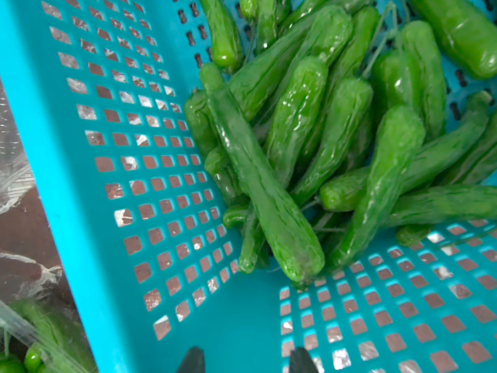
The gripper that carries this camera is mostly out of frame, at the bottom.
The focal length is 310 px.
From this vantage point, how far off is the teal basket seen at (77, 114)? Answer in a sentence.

In this image, the depth of the teal basket seen at (77, 114) is roughly 122 millimetres.

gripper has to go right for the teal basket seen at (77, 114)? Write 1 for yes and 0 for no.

0

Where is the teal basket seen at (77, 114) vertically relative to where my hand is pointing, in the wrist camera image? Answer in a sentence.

In the wrist view, the vertical jog that puts the tool tip in line with the teal basket seen at (77, 114) is 56 millimetres up.

